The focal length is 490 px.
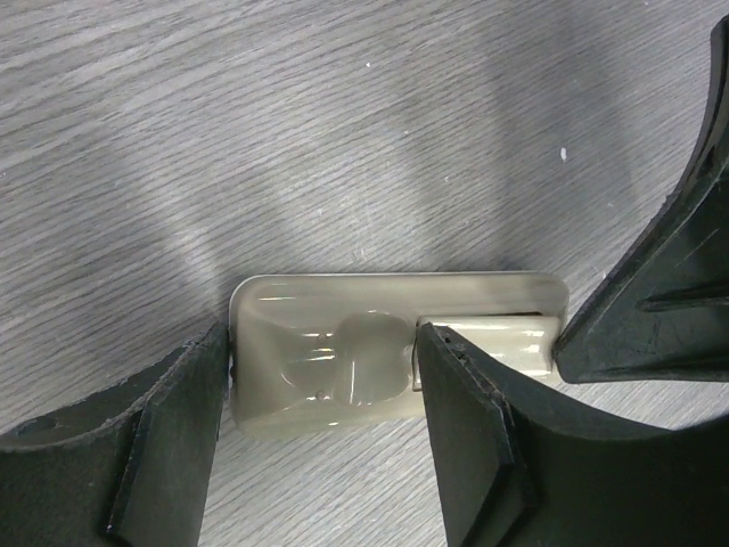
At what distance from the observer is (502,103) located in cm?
19.3

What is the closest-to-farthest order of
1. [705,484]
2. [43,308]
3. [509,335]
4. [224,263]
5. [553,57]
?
1. [705,484]
2. [43,308]
3. [224,263]
4. [509,335]
5. [553,57]

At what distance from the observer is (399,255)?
17.8cm

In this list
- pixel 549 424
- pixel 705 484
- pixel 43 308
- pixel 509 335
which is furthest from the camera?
pixel 509 335

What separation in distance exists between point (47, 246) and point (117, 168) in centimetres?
2.8

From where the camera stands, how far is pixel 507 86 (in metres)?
0.19

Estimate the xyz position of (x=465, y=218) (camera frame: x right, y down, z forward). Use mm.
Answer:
(38, -21, 190)

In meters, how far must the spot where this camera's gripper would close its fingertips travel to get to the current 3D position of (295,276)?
0.02

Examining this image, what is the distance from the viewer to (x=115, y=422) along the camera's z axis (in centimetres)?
7.4

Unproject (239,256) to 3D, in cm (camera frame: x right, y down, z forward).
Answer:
(-3.9, -0.5, 15.1)

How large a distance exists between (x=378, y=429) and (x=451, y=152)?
0.348ft

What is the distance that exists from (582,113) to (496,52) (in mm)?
52

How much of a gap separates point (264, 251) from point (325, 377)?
4.4 centimetres

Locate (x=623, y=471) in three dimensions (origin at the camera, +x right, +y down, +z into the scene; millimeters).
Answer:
(26, 20, 50)

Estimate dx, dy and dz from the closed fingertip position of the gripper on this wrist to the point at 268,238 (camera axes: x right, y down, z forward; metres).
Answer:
(-0.020, -0.030, 0.005)

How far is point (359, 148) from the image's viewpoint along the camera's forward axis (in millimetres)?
166

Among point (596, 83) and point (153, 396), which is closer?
point (153, 396)

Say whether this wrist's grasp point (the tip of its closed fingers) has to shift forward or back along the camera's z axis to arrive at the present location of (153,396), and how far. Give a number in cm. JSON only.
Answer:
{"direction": "back", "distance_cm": 6.2}

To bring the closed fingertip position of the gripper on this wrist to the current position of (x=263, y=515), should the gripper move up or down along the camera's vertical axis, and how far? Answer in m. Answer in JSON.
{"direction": "down", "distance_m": 0.063}

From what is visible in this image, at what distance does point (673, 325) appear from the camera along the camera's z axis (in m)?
0.15

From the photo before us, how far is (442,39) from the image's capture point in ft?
0.58

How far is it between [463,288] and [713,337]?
7.5 centimetres

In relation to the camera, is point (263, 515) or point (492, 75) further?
point (492, 75)

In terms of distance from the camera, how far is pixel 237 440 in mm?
157

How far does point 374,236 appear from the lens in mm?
172

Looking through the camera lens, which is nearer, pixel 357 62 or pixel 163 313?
pixel 163 313

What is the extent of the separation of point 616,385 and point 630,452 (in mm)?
224
